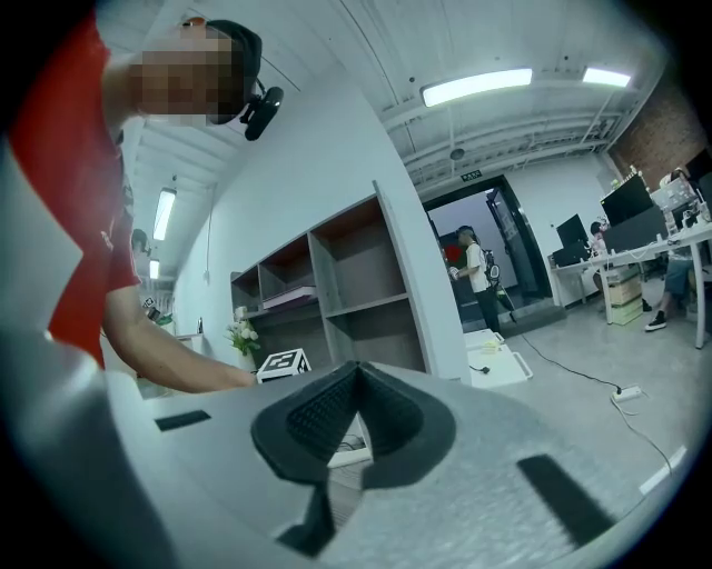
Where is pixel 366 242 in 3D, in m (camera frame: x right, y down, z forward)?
(0.028, -0.131, 0.573)

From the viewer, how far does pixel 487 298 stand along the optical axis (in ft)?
6.269

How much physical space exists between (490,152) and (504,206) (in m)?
1.075

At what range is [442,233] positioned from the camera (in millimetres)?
3274

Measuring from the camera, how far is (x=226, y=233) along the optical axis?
1.203 meters

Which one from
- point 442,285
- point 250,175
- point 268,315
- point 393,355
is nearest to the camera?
point 442,285

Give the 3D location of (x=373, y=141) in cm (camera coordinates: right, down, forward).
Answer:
(6.3, -59.4, 59.6)

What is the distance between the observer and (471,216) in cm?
301.9

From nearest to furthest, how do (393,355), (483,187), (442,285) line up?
1. (442,285)
2. (393,355)
3. (483,187)

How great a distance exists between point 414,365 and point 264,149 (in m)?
1.746

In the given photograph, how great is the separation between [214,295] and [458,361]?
72.26 inches

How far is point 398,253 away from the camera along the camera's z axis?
1.284ft

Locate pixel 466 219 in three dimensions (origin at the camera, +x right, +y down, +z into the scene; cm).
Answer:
(227.3, -128.5, 306.0)

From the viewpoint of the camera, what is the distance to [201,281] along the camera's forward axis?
151.3cm

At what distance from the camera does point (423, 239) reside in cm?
49.1

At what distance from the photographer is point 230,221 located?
118.0 centimetres

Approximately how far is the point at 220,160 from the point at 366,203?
2.270 m

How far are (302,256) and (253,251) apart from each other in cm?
47.6

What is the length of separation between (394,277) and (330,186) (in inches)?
19.38

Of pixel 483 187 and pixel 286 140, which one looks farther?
pixel 483 187

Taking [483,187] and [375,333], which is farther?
[483,187]

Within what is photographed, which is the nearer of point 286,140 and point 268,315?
point 268,315

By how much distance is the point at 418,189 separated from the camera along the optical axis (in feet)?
8.882
